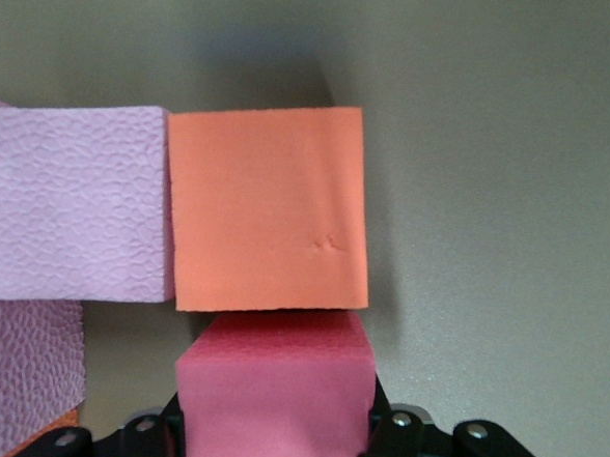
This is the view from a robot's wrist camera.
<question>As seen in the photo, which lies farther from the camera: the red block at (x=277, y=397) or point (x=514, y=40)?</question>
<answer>Point (x=514, y=40).</answer>
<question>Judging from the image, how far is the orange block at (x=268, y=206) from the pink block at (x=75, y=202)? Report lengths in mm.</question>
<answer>59 mm.</answer>
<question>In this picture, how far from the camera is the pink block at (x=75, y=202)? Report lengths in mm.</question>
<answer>123 mm.</answer>
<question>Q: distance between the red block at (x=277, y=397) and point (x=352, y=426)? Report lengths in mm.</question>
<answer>24 mm.</answer>
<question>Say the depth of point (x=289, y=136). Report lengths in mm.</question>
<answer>122 mm.</answer>
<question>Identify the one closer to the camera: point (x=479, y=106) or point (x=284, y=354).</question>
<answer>Point (x=284, y=354).</answer>
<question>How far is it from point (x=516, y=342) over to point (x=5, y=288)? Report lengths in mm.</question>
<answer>196 mm.</answer>
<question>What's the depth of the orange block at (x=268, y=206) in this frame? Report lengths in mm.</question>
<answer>122 mm.</answer>
